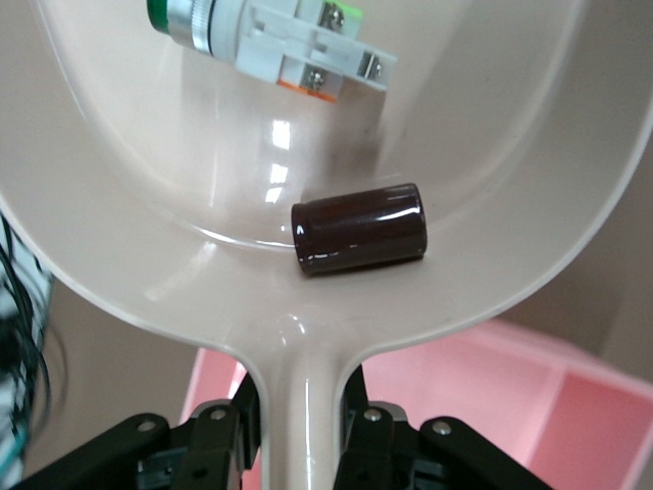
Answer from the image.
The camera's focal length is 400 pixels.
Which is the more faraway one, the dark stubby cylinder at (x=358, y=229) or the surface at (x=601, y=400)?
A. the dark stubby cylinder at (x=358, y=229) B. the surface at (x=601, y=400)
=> B. the surface at (x=601, y=400)
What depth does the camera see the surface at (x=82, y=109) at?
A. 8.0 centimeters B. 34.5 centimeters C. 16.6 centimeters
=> C. 16.6 centimeters
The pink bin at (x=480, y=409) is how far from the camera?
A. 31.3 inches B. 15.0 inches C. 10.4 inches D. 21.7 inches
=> B. 15.0 inches
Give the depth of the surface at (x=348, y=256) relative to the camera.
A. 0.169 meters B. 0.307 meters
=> A. 0.169 meters
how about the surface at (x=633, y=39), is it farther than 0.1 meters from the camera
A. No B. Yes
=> B. Yes
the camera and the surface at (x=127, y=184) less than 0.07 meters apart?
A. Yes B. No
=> B. No
